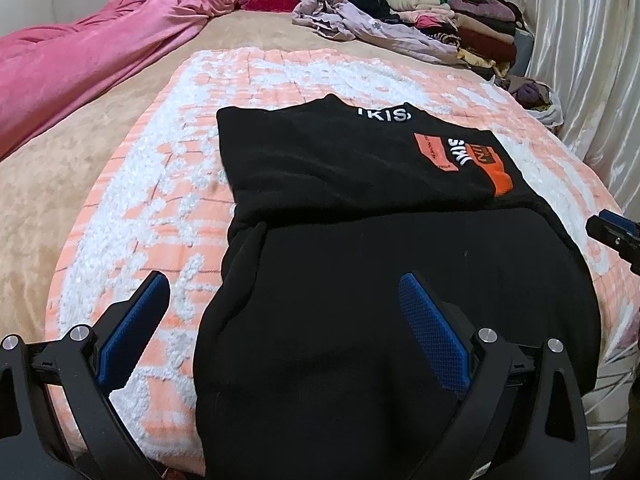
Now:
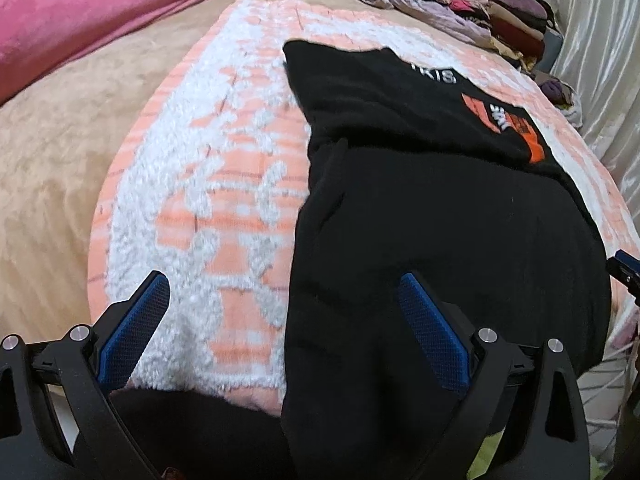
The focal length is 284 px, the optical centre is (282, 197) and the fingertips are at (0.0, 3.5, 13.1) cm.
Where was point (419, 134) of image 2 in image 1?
[349, 202]
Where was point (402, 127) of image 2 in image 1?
[328, 199]
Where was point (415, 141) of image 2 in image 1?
[344, 211]
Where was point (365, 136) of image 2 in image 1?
[285, 216]
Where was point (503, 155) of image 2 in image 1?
[456, 201]
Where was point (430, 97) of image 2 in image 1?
[370, 150]
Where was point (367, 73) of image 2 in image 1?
[298, 135]
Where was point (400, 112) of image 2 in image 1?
[328, 179]
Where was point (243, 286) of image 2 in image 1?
[163, 376]
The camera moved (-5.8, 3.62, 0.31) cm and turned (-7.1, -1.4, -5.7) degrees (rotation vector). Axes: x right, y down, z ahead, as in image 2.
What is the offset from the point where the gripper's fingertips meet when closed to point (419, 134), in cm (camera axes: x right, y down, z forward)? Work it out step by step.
Match in image 1: (349, 202)
Lens distortion: too large to triangulate
Depth ~ 22.2 cm
Right of the camera ~ 11.9 cm
Down from the camera ~ -5.5 cm
From the fingertips = (right, down, depth) - fingertips = (11.9, -5.5, 22.2) - (0.0, 3.5, 13.1) = (11.9, -9.0, 9.1) cm
Would closing now pinch that exact spot? no
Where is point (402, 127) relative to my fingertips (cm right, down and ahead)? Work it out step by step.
Match in image 1: (328, 199)
Lens distortion: too large to triangulate
Depth ~ 21.9 cm
Right of the camera ~ 10.1 cm
Down from the camera ~ -5.8 cm
From the fingertips = (right, down, depth) - fingertips = (10.1, -5.8, 21.9) - (0.0, 3.5, 13.1) = (10.1, -9.3, 8.8) cm
Would closing now pinch that exact spot? no
